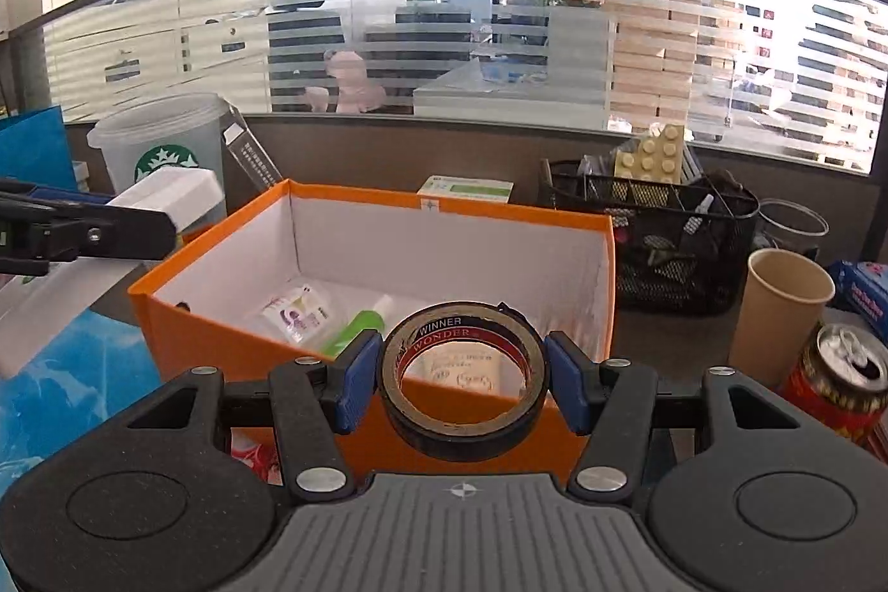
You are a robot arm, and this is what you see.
Which one, the paper cup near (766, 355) or the black tape roll, is not the rightmost of the two? the black tape roll
In which direction, rightward or leftward from the camera, would a sideways sweep of the paper cup bring it into contact with the black tape roll? leftward
If a torch held at the camera lights two identical objects, which ends up lit more weakly, the paper cup or the black tape roll? the paper cup
